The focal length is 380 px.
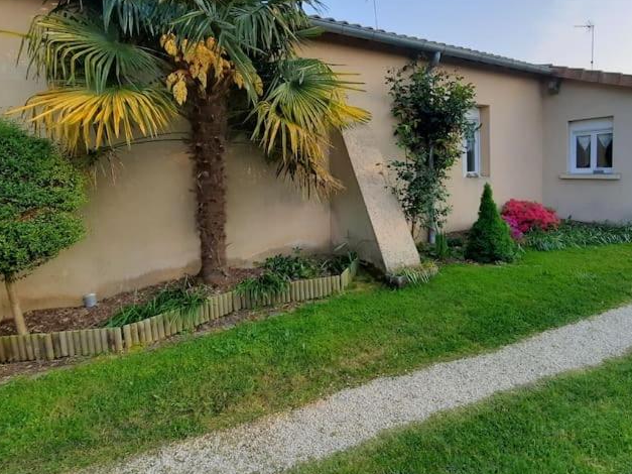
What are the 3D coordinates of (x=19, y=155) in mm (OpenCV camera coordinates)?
(-3007, -857, 4238)

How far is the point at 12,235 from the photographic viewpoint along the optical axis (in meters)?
4.10

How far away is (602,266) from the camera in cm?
670

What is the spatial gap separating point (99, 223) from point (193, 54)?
9.81ft

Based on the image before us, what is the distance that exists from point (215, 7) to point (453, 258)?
593 centimetres

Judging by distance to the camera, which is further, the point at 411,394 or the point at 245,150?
the point at 245,150

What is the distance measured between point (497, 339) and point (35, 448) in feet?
14.4

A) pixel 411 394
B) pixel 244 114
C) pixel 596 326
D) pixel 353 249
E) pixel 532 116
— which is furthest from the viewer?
pixel 532 116

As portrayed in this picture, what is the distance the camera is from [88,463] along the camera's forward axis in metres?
3.03

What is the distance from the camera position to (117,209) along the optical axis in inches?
240

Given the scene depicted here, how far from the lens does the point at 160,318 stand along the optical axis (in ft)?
16.4

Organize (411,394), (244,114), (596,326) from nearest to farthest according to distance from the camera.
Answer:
(411,394) → (596,326) → (244,114)

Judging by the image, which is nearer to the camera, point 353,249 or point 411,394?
point 411,394

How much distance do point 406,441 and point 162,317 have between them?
335cm

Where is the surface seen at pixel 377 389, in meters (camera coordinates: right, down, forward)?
(0.60, 1.41, 3.66)

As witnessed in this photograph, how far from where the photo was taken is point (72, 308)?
586cm

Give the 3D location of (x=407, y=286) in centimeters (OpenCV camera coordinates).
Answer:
(150, 78, 608)

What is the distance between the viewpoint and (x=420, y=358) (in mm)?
4144

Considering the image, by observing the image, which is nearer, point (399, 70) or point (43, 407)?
point (43, 407)

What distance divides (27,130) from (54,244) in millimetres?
1529

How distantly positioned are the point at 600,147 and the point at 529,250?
4.31 meters

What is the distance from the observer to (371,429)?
310 cm

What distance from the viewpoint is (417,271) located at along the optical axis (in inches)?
248
